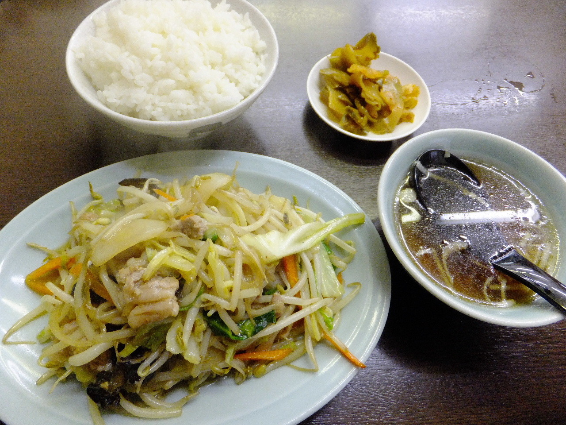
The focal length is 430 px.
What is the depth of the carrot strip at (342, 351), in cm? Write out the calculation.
Edges: (323, 330), (363, 368)
True span ≈ 3.2 cm
Apparent span = √((363 - 323)² + (368 - 330)²) = 55 px
Depth = focal length × true span / apparent span = 430 × 3.2 / 55 = 25.0 cm
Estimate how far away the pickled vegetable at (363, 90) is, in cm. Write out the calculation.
Edges: (332, 52), (396, 126)
True span ≈ 8.4 cm
Apparent span = √((396 - 332)² + (126 - 52)²) = 98 px
Depth = focal length × true span / apparent span = 430 × 8.4 / 98 = 36.9 cm
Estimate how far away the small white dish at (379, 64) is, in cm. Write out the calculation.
Edges: (307, 95), (430, 95)
True span ≈ 11.0 cm
Apparent span = 430 - 307 = 123 px
Depth = focal length × true span / apparent span = 430 × 11.0 / 123 = 38.5 cm
